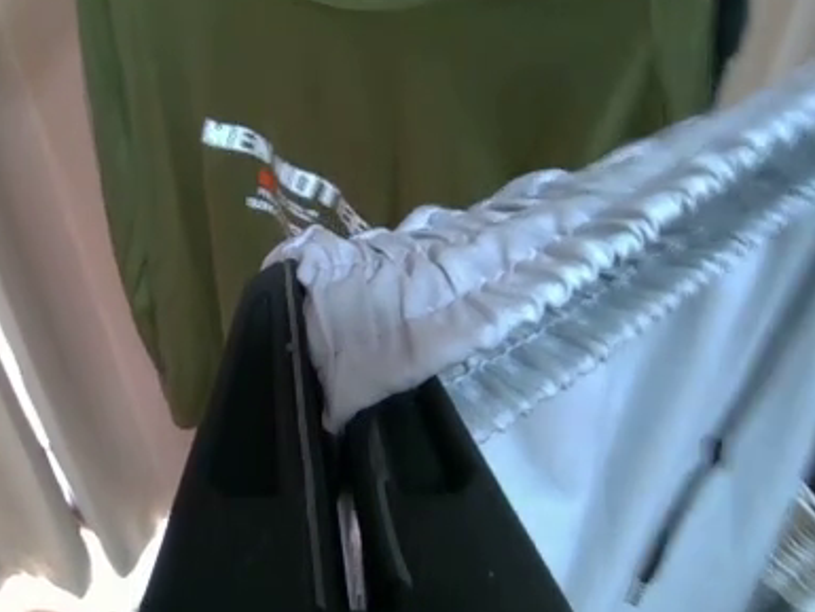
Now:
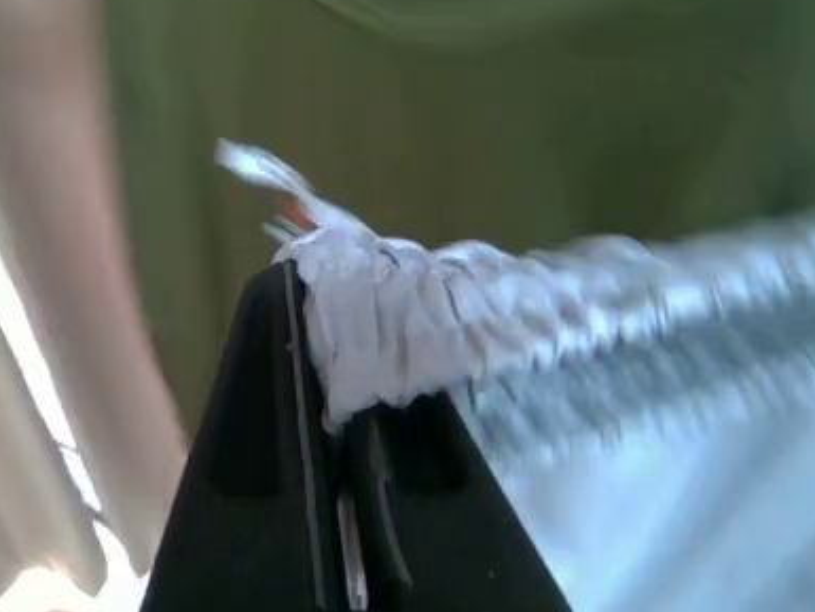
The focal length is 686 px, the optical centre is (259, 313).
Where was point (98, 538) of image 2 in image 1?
[82, 538]
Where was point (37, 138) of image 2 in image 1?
[7, 136]
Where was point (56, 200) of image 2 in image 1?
[27, 196]
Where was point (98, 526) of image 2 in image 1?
[81, 526]
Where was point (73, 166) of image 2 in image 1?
[43, 162]
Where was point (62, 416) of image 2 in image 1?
[40, 412]
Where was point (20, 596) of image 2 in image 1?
[3, 600]
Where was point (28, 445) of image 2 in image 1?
[7, 444]
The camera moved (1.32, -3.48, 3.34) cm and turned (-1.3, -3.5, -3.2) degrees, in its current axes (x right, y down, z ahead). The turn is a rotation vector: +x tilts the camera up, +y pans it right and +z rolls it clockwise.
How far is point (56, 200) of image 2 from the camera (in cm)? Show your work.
In image 1: (27, 196)
Lens distortion: small
Without the rotation = (27, 196) rotated by (1.3, 3.5, 3.2) degrees = (79, 171)
Shift in y = 171 - 200 = -29 px
Pixels from centre = 171 - 313 = -142 px
Depth = (focal length * move down - pixels from centre * move ahead) / shift = (686 * (-3.48) - (-142) * 3.34) / (-29) = (-2387.28 - (-474.28)) / (-29) = -1913 / (-29) = 66.0 cm
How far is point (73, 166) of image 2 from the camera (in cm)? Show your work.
In image 1: (43, 162)
Lens distortion: small
Without the rotation = (43, 162) rotated by (1.3, 3.5, 3.2) degrees = (96, 138)
Shift in y = 138 - 166 = -28 px
Pixels from centre = 138 - 313 = -175 px
Depth = (focal length * move down - pixels from centre * move ahead) / shift = (686 * (-3.48) - (-175) * 3.34) / (-28) = (-2387.28 - (-584.5)) / (-28) = -1802.78 / (-28) = 64.4 cm
